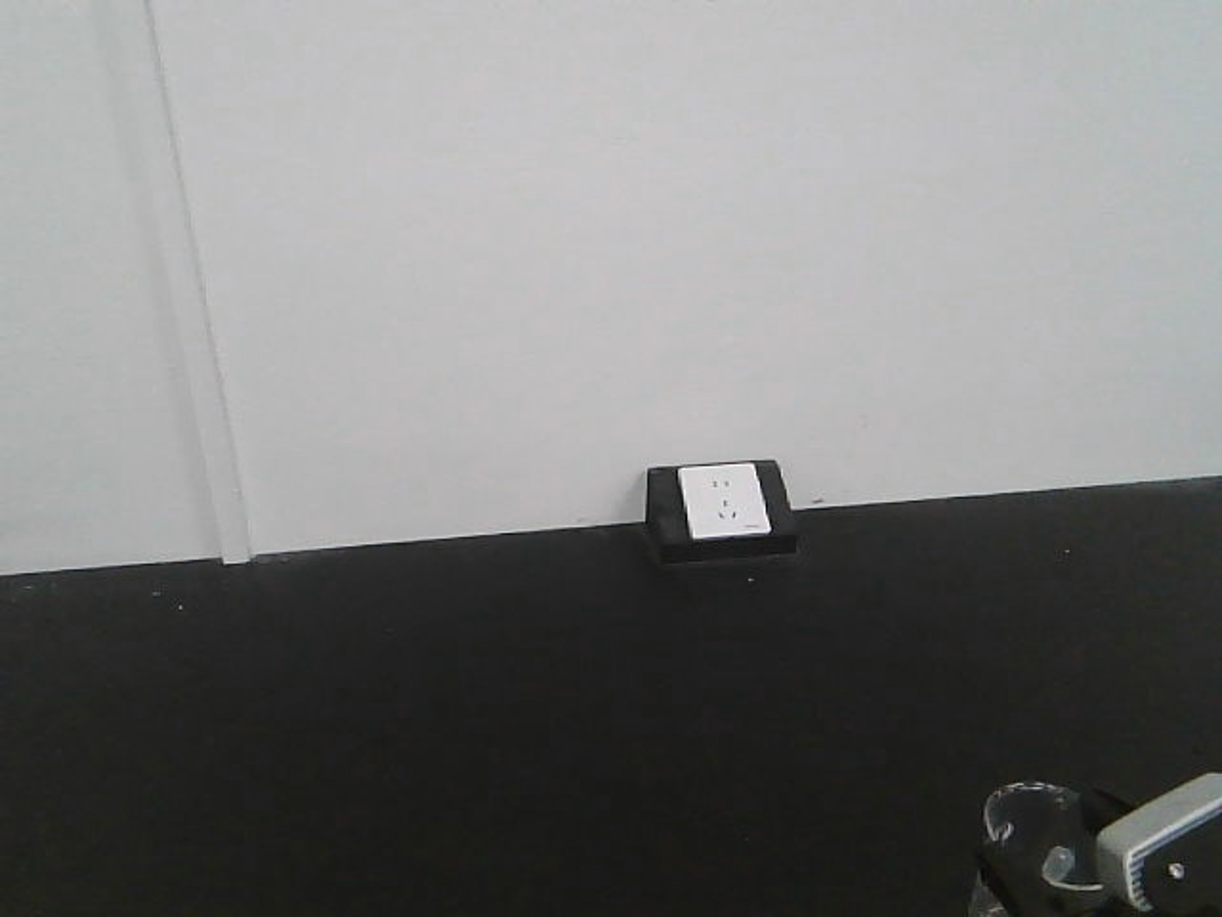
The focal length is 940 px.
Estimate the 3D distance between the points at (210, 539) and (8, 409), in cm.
22.3
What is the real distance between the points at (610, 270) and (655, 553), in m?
0.296
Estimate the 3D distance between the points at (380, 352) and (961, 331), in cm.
62.0
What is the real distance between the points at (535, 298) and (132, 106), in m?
0.385
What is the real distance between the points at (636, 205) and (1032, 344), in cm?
48.3
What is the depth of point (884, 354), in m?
1.014
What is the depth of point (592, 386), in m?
0.984
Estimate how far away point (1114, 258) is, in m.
1.014
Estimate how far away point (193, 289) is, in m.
0.871
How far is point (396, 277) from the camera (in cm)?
89.5
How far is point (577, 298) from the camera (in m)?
0.940
